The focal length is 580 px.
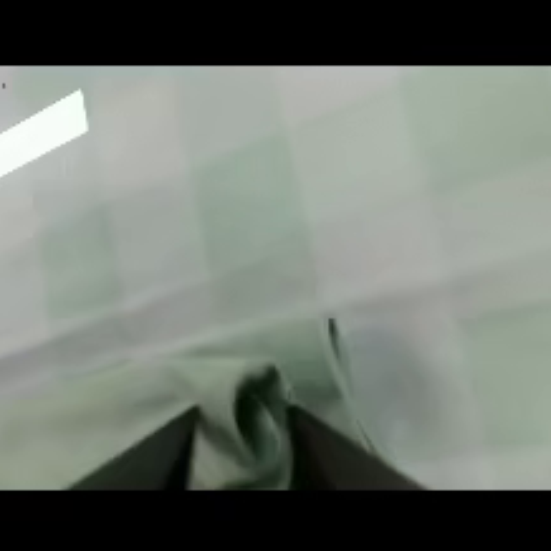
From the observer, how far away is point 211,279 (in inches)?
8.02

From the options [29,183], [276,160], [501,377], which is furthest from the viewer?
[29,183]

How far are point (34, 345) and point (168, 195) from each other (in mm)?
85

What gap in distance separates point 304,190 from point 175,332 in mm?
68

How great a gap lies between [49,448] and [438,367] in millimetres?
144

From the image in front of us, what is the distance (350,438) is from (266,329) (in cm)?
4.5

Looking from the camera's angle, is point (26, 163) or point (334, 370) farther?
point (26, 163)

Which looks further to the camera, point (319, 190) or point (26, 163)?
point (26, 163)

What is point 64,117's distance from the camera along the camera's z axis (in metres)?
0.240

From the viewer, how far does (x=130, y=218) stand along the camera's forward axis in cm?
22.2

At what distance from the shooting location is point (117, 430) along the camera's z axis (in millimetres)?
200

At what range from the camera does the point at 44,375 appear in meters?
0.228

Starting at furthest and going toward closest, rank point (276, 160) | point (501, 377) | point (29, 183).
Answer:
point (29, 183) > point (276, 160) > point (501, 377)

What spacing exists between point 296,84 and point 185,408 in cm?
11.6

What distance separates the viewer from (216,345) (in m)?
0.200

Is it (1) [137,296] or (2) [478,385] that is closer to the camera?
(2) [478,385]

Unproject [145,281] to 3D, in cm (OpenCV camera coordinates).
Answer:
(-4.9, 0.2, 21.5)

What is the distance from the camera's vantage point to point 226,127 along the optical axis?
0.210 metres

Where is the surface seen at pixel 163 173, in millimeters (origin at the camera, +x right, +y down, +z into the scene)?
(-42, -38, 218)

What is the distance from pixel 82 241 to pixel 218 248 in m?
0.063

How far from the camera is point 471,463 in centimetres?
16.4

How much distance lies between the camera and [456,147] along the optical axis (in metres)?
0.177

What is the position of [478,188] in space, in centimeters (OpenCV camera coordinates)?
(5.8, -2.5, 17.3)
